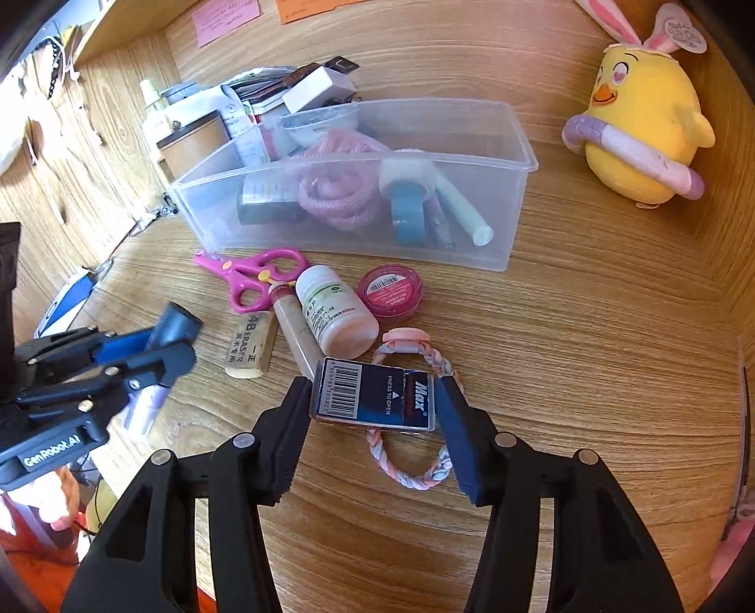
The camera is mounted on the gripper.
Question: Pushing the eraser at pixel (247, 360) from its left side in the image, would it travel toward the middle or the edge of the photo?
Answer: the middle

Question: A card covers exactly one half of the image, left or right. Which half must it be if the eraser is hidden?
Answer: left

